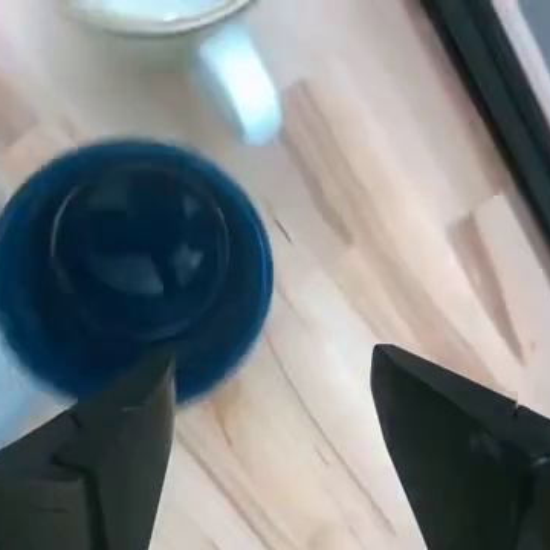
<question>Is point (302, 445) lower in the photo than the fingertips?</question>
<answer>Yes.</answer>
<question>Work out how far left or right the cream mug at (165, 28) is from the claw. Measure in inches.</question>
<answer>Approximately 1.1 in left.</answer>
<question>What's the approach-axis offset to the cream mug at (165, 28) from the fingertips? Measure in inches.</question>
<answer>It's 2.7 in.</answer>
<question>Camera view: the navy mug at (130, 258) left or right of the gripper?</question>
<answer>Left, that's it.</answer>
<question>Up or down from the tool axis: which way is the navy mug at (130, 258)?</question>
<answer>Shift down.</answer>
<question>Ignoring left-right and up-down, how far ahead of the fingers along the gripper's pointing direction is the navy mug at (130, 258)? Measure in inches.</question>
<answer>Approximately 5.4 in.</answer>
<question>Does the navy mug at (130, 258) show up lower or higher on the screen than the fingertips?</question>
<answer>The navy mug at (130, 258) is higher in the picture.</answer>
